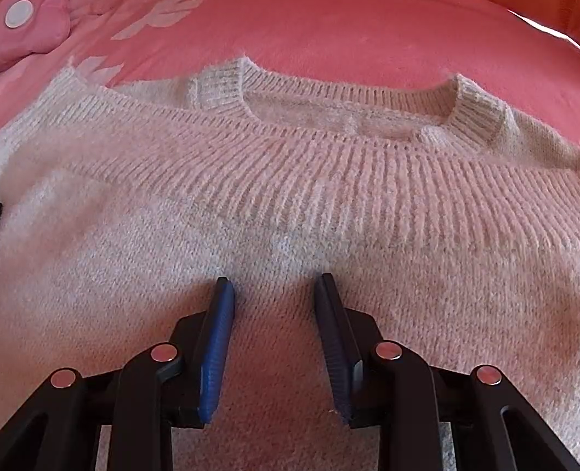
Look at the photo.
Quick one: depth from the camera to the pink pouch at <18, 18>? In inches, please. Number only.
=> 12
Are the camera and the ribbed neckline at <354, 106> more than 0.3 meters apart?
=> Nope
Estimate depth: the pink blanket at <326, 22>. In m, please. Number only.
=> 0.27
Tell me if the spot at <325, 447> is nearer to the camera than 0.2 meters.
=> Yep
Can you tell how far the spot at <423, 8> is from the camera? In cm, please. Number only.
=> 27
